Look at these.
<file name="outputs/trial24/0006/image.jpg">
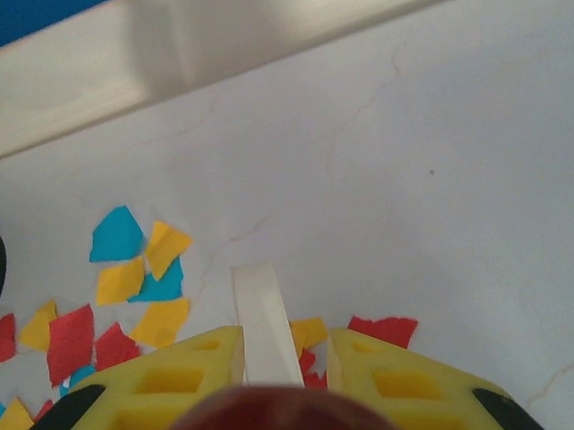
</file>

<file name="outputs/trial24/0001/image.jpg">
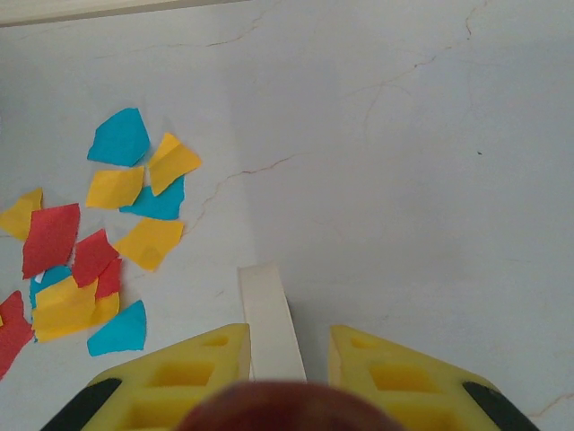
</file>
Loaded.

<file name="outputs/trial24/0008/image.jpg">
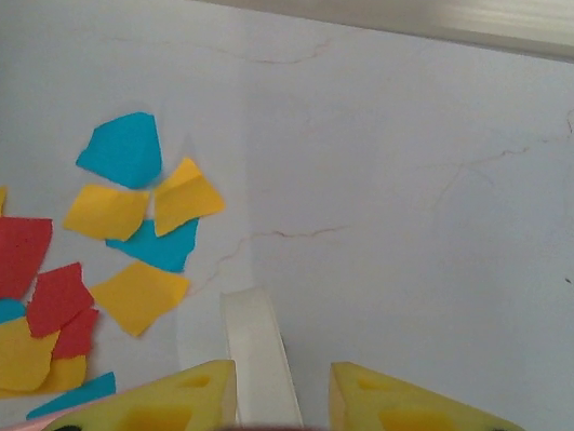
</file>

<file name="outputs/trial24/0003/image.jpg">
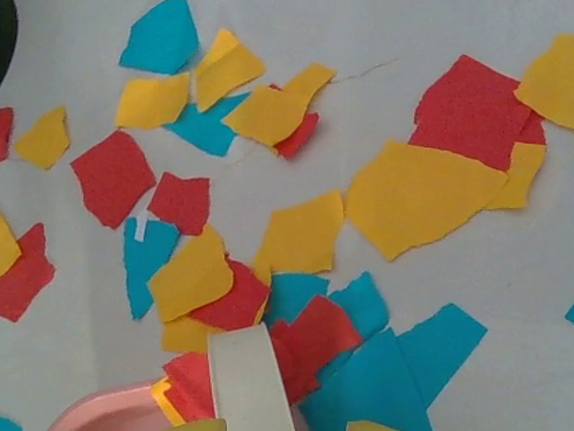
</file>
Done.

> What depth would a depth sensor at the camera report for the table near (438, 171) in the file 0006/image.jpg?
It's 34.3 centimeters away.
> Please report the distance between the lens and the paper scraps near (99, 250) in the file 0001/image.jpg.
The camera is 30.0 centimeters from the paper scraps near (99, 250) in the file 0001/image.jpg.
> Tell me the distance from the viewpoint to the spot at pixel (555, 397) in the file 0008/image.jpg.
24.6 centimeters or so.
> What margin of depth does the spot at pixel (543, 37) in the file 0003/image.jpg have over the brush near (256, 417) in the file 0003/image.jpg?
The spot at pixel (543, 37) in the file 0003/image.jpg is farther by 14.9 centimeters.
